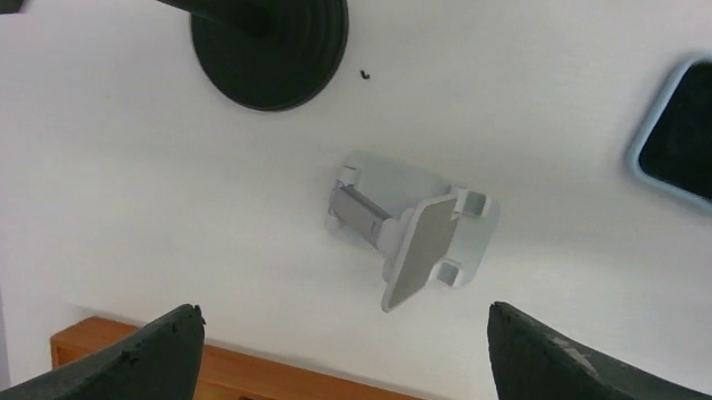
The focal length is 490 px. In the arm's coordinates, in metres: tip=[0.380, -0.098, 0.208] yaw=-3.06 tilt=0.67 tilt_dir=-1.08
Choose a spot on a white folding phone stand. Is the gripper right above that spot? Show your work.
White folding phone stand: pixel (431, 241)
Where the gripper would land: (408, 235)
Gap right in the image ≈ 0.006 m
Gap up in the image ≈ -0.013 m
Image right, in the arm's axes = (cos(yaw), sin(yaw)) = (cos(-3.06), sin(-3.06)) = (-0.997, -0.082)
Image up, in the arm's axes = (-sin(yaw), cos(yaw)) = (0.082, -0.997)
Move = gap right * image right + gap up * image up = 0.006 * (-0.997, -0.082) + (-0.013) * (0.082, -0.997) = (-0.007, 0.012) m
Goal = tip + move = (0.380, -0.098) + (-0.007, 0.012) = (0.373, -0.086) m
Length of the move = sqrt((-0.007)^2 + 0.012^2) = 0.014 m
Lined up (within 0.02 m)? 0.014 < 0.02, so yes
